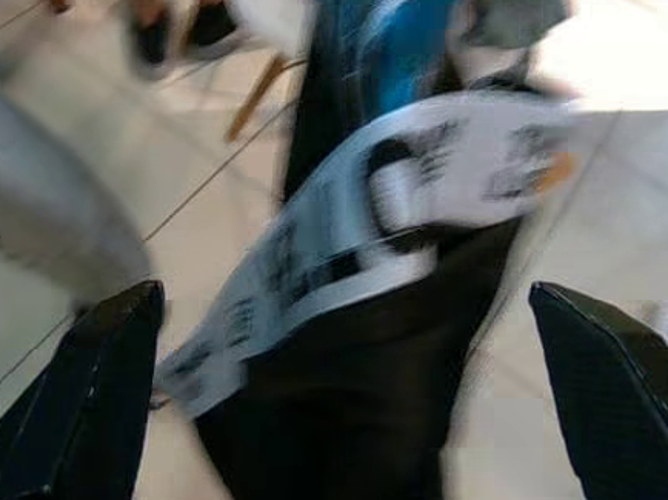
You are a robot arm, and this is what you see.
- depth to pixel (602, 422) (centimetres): 9.1
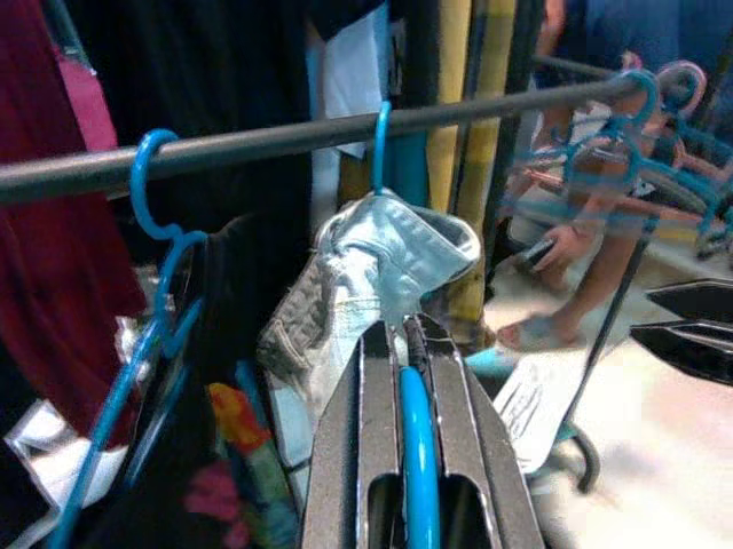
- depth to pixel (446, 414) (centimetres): 7.7
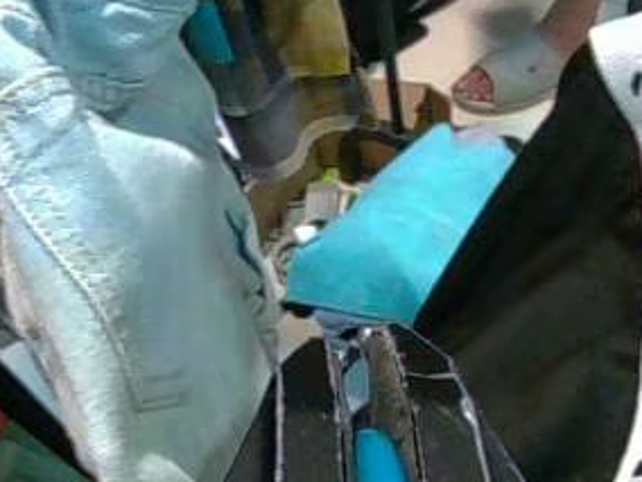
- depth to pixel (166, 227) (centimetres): 30.1
